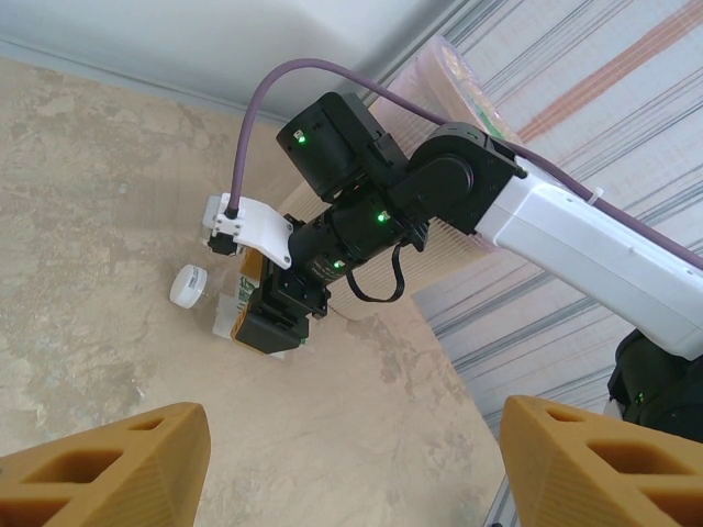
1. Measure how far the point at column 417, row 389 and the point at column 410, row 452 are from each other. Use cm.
11.2 cm
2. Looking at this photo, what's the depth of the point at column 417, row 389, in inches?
25.5 in
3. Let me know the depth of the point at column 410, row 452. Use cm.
55.5 cm
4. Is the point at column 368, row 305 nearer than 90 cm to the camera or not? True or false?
true
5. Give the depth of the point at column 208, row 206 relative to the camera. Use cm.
34.7 cm
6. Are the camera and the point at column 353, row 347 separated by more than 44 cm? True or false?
true
